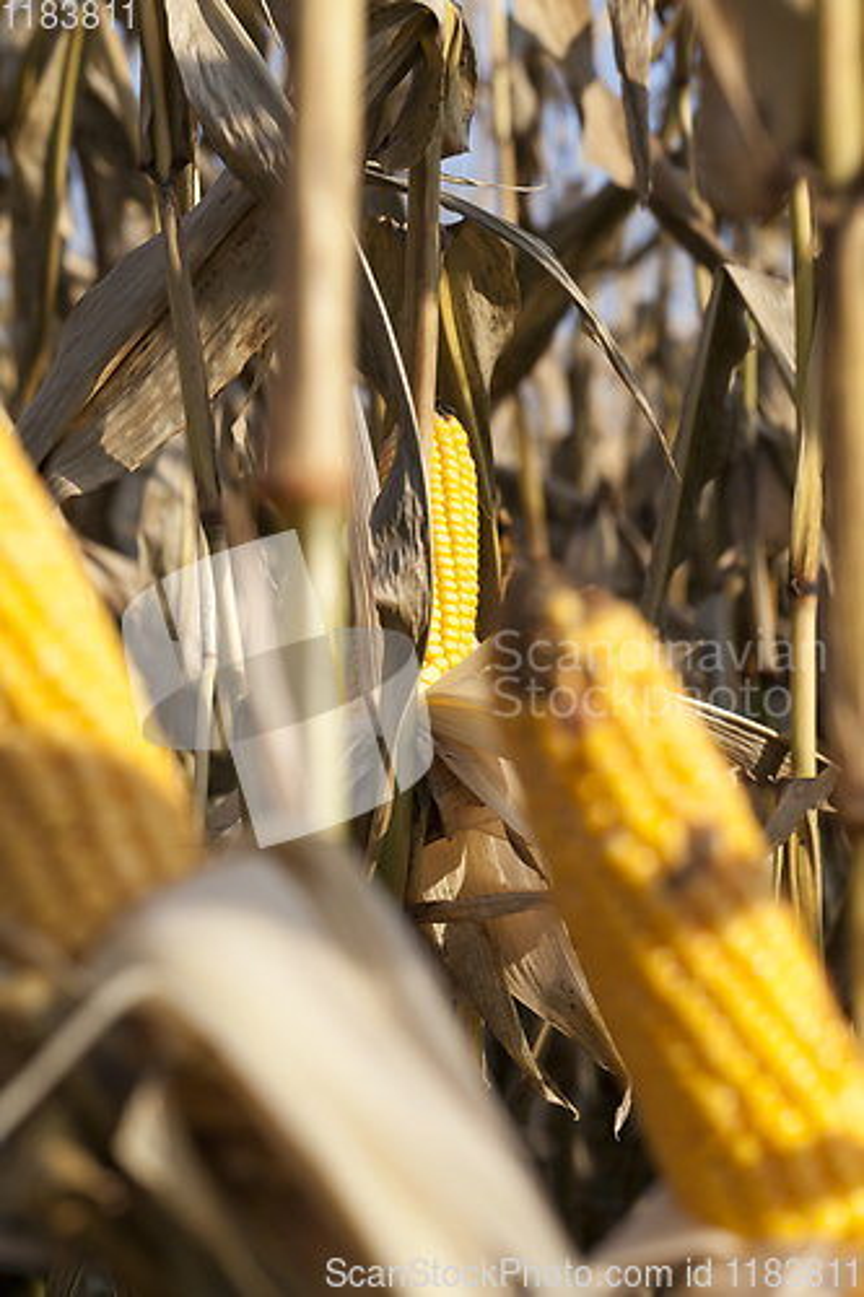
[request] How far is the corn husk leaf @ (317, 1033) from the shadowed stalk @ (805, 579)?
A: 184.0 cm
B: 53.6 cm
C: 121.9 cm
D: 80.8 cm
[reply] B
[request] Give the 3D distance separating the dry brown leaf @ (120, 320) and the corn cob @ (450, 546).
A: 23.3 cm
B: 11.2 cm
C: 5.3 cm
[reply] A
[request] How far into the scene is the dry brown leaf @ (120, 320), counting from the camera?
A: 18.3 cm
B: 39.3 cm
C: 84.2 cm
[reply] C
[request] Which sits in front relative to the camera, the shadowed stalk @ (805, 579) or the corn husk leaf @ (317, 1033)?
A: the shadowed stalk
B: the corn husk leaf
[reply] B
[request] depth from camera for the corn cob @ (450, 546)
A: 88.6 cm
B: 233.7 cm
C: 143.9 cm
D: 54.5 cm
[reply] A
